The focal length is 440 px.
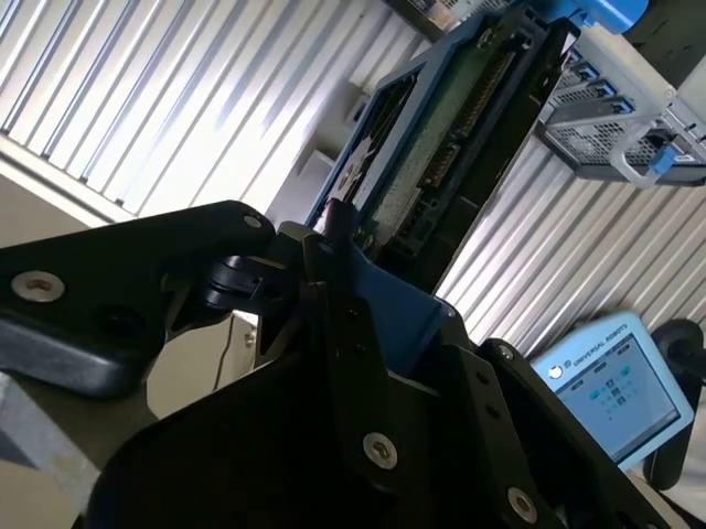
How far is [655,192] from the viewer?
0.510 meters

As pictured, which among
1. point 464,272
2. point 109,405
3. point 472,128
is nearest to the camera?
point 109,405

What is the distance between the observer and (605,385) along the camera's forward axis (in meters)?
0.532

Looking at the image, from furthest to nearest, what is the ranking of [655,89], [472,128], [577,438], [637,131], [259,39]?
1. [259,39]
2. [637,131]
3. [655,89]
4. [472,128]
5. [577,438]

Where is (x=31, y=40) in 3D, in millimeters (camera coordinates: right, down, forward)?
(-306, -213, 414)

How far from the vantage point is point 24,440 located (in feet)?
0.204

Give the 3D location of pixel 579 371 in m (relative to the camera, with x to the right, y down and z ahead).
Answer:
(0.272, 0.131, 0.518)

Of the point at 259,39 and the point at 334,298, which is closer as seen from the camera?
the point at 334,298

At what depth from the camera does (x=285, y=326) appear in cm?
10.5

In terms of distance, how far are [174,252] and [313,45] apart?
41.1cm

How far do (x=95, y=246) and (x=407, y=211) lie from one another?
95mm

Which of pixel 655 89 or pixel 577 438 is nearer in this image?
pixel 577 438

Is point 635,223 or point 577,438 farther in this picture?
point 635,223

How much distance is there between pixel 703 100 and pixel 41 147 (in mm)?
590

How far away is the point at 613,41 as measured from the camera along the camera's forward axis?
0.990 feet

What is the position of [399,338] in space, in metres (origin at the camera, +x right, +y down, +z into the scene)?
(0.014, 0.021, 0.123)

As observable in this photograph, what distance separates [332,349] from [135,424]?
35 mm

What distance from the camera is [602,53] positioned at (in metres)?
0.305

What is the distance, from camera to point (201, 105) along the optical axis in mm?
443

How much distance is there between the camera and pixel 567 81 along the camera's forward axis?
385 millimetres

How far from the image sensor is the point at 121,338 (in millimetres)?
68

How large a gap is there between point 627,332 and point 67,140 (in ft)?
2.153
